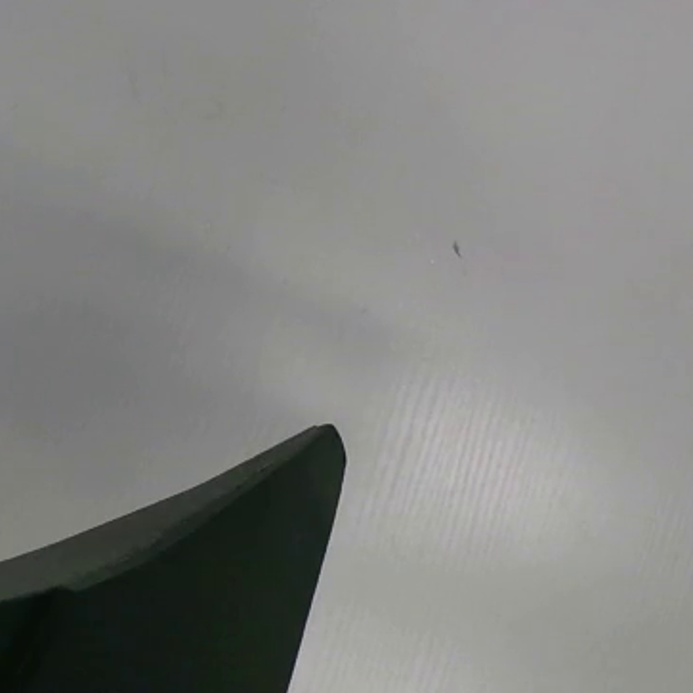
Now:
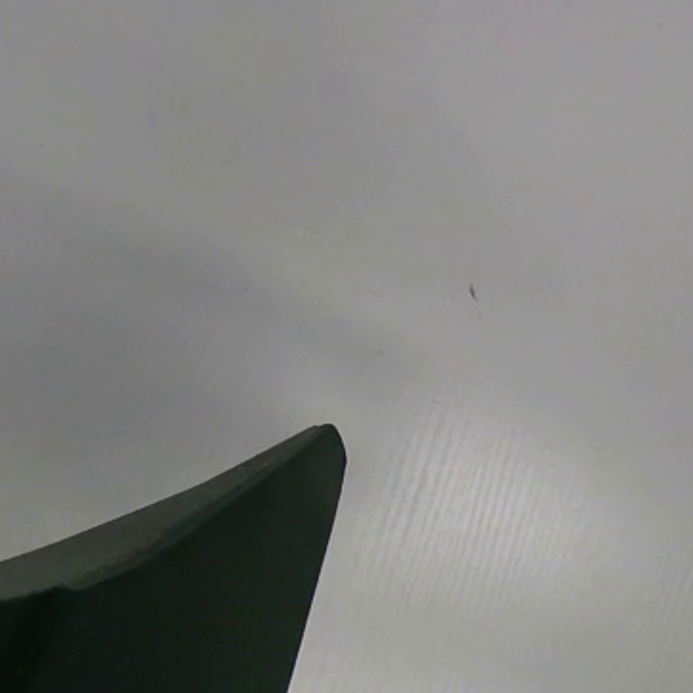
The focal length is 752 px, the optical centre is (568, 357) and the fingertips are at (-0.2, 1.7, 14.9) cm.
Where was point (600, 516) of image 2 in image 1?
[584, 472]
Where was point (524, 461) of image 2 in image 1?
[508, 417]
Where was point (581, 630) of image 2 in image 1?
[565, 583]
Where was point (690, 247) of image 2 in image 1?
[672, 213]
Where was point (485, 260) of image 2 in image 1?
[467, 224]
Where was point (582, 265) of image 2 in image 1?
[564, 230]
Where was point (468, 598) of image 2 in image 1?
[455, 550]
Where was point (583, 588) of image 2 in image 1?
[567, 542]
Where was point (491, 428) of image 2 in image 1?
[475, 386]
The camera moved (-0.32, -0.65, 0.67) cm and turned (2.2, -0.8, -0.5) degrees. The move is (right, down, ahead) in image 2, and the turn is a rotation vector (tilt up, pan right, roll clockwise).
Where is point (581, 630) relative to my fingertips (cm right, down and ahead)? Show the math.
In image 1: (565, 583)
Lens distortion: small, but there's too little parallax to triangulate reliably
Estimated depth ≈ 35.1 cm
Right of the camera = (x − centre x) × depth / focal length = (581 − 568) × 35.1 / 752 = 0.6 cm
Down from the camera = (y − centre y) × depth / focal length = (630 − 357) × 35.1 / 752 = 12.7 cm
Offset = (right, down, depth) − fingertips = (0.6, 12.7, 35.1) − (-0.2, 1.7, 14.9) = (0.8, 11.0, 20.2) cm
Would the fingertips close on that exact spot? no
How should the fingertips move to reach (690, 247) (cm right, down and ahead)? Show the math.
In image 1: (672, 213)
Lens distortion: small
With the camera's turn undone = (672, 213) rotated by (-2.2, 0.8, 0.5) degrees = (683, 243)
Disparity in x = 683 − 690 = -7 px, too small to triangulate
Estimated depth ≈ 38.6 cm
Right of the camera = (x − centre x) × depth / focal length = (690 − 568) × 38.6 / 752 = 6.3 cm
Down from the camera = (y − centre y) × depth / focal length = (247 − 357) × 38.6 / 752 = -5.6 cm
Offset = (right, down, depth) − fingertips = (6.3, -5.6, 38.6) − (-0.2, 1.7, 14.9) = (6.5, -7.3, 23.7) cm
Would the fingertips close on that exact spot? no
